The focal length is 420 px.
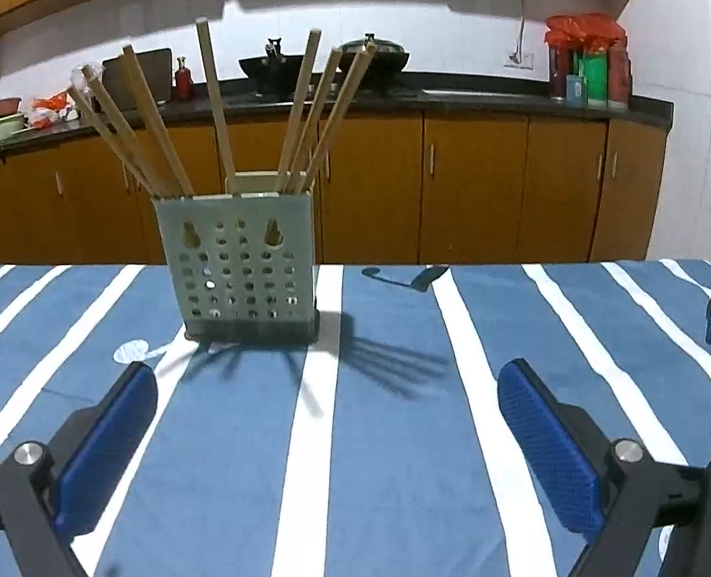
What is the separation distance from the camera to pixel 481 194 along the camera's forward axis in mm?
1521

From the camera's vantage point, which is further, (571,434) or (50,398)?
(50,398)

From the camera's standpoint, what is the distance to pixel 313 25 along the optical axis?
1.666m

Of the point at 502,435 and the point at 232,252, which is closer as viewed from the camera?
the point at 502,435

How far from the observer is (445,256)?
1.653m

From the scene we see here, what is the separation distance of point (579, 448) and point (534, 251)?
5.699 feet

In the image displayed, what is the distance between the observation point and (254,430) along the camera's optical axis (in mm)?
282

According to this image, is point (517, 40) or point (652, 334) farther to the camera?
point (517, 40)

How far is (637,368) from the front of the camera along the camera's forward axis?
1.059 ft

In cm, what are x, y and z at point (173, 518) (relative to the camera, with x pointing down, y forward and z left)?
(14.5, 20.9, 10.8)

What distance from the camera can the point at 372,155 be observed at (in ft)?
4.728

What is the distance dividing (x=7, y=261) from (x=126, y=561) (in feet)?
6.523

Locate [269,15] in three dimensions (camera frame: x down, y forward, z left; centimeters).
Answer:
(-130.0, 163.0, 39.6)

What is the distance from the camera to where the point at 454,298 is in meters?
0.449

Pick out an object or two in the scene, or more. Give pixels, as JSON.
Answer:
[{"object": "chopsticks", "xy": [297, 113]}]

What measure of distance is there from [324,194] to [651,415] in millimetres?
1372

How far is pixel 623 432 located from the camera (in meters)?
0.259

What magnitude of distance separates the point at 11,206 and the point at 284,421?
2.019m
